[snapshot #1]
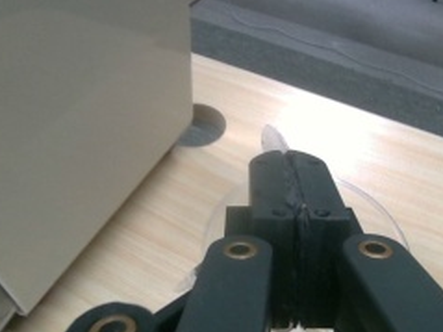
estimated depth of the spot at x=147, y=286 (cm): 22.3
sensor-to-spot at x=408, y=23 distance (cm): 172.4
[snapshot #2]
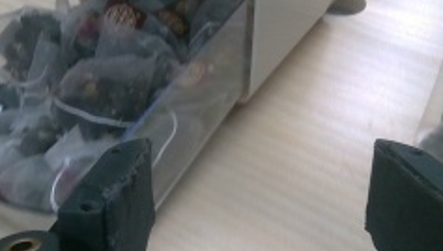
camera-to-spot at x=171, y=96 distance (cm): 15.8
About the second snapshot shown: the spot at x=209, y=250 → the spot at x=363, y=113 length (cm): 12.8
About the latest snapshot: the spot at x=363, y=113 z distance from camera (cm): 24.7
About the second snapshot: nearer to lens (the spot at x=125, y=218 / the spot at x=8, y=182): spot at x=125, y=218
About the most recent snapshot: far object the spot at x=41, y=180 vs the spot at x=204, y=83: spot at x=204, y=83
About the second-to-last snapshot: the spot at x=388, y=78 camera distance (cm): 147.0
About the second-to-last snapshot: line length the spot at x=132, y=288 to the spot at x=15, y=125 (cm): 11.5
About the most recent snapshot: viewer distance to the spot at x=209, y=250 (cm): 18.5
